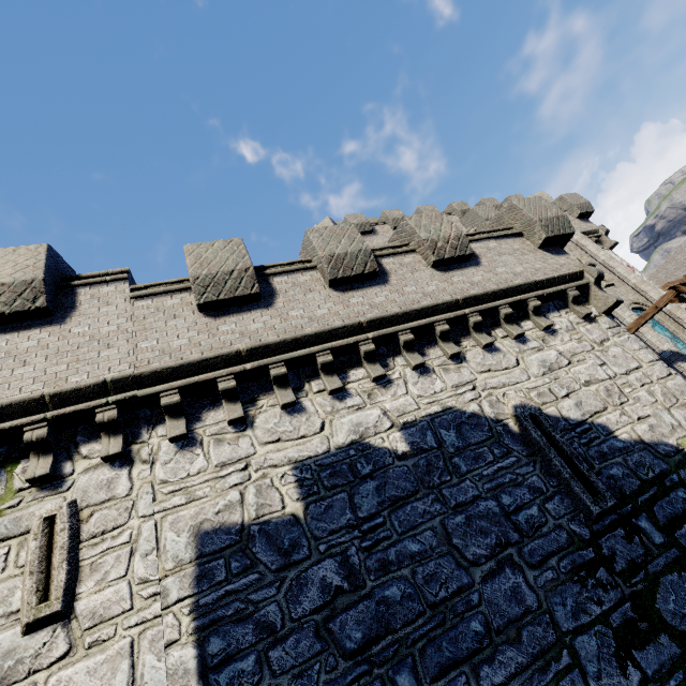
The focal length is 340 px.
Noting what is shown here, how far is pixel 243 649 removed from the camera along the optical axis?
449 cm

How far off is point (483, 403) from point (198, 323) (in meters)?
6.30

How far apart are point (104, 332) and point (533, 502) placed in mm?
8673

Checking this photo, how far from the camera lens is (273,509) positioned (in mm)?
5578

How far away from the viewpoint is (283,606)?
190 inches

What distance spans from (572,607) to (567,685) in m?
0.96

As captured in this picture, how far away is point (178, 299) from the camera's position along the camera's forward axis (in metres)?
7.57

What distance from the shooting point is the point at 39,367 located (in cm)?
612

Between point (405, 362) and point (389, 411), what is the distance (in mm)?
1344

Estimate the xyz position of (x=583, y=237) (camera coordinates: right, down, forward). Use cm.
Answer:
(1365, -599, 1945)

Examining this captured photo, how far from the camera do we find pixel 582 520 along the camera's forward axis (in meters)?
6.04

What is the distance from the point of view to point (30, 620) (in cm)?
431

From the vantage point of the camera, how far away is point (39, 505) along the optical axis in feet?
17.1

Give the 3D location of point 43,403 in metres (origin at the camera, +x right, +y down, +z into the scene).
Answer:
(-5.02, 1.01, 5.75)

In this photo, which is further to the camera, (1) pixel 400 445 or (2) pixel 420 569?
(1) pixel 400 445

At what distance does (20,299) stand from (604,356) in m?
13.0

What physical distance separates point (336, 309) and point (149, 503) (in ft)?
16.6

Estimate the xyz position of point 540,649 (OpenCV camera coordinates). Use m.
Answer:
(2.79, 4.32, 4.84)

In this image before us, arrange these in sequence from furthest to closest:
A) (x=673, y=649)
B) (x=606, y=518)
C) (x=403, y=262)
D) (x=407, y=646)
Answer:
(x=403, y=262)
(x=606, y=518)
(x=673, y=649)
(x=407, y=646)

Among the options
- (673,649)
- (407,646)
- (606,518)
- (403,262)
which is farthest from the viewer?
(403,262)

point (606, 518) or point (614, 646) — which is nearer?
point (614, 646)

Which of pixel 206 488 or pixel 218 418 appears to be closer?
pixel 206 488

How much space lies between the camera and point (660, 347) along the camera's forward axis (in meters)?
14.6
